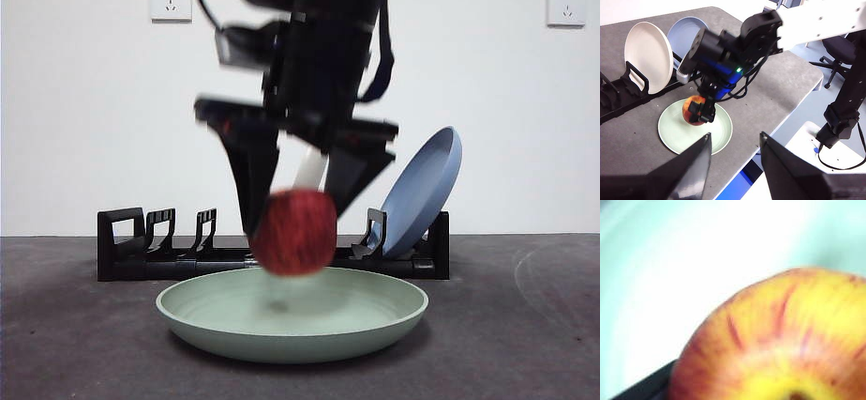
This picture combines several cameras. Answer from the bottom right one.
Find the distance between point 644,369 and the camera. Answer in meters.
The camera is 0.207m from point 644,369.
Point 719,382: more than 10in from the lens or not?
No
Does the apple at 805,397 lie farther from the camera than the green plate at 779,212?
No
